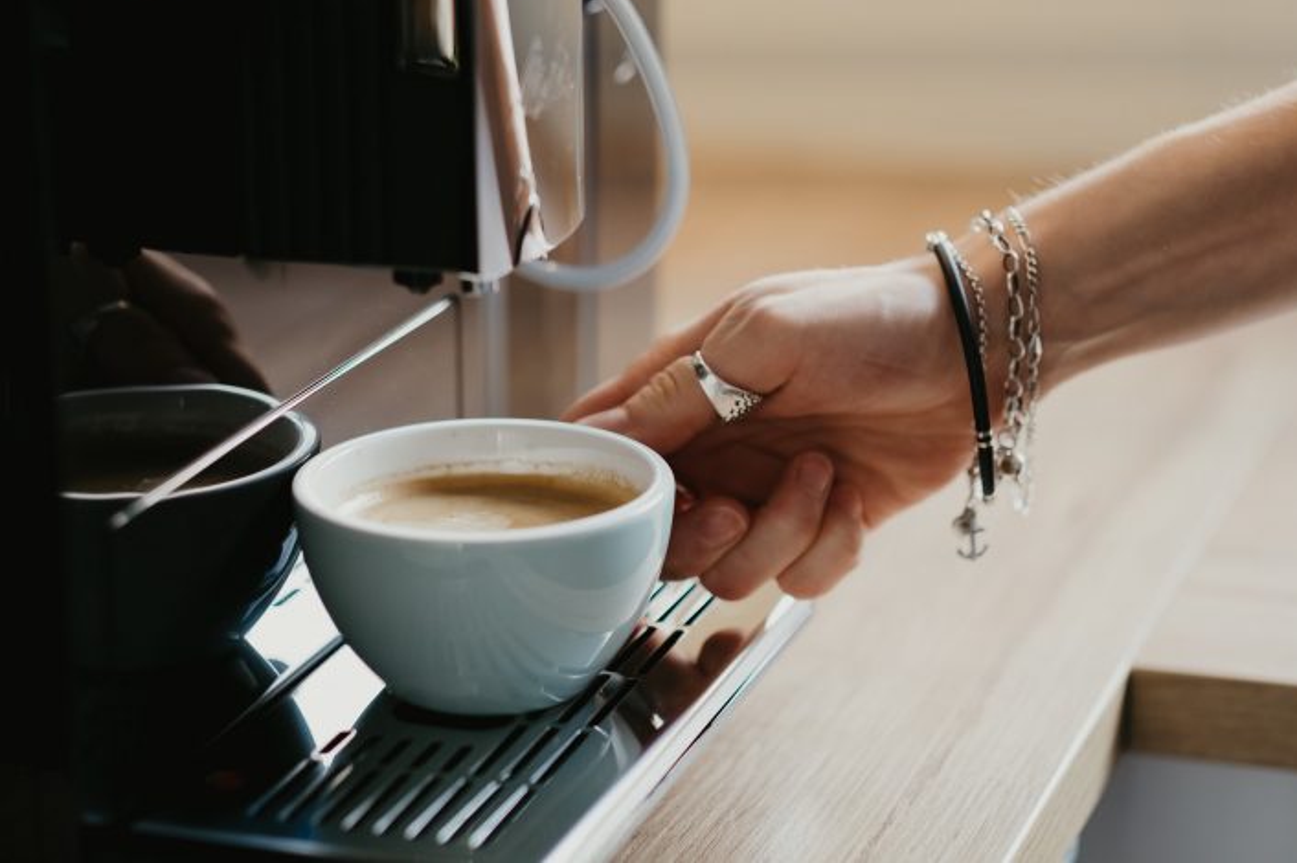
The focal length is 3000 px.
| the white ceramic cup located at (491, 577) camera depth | 25.8 inches |
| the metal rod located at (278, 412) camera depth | 26.9 inches |
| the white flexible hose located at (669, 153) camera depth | 31.2 inches |
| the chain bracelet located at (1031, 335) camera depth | 33.5 inches |
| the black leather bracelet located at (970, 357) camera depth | 32.8 inches |
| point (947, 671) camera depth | 32.8 inches |
